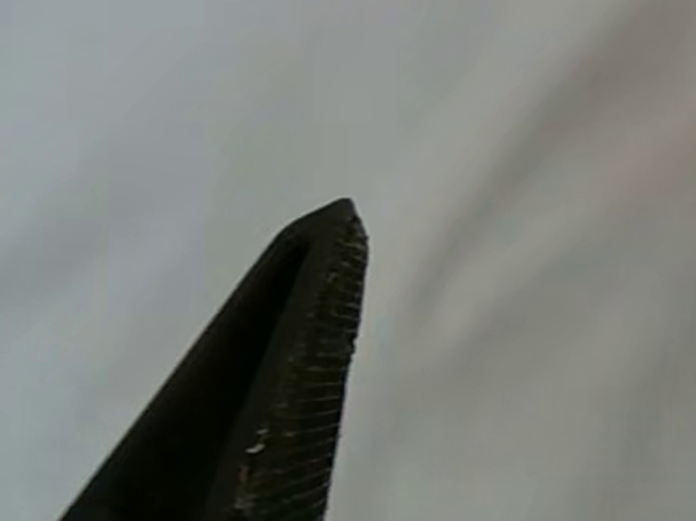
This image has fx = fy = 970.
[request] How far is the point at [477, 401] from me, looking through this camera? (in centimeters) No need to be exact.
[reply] 19 cm.
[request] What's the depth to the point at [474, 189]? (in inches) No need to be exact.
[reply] 7 in.
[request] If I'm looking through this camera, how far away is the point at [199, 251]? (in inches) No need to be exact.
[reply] 8 in.
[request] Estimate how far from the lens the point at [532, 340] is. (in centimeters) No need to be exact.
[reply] 17 cm.
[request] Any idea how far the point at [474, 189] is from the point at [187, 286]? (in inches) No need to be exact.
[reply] 3 in.
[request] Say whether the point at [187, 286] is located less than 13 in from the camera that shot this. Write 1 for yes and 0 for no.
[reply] 1
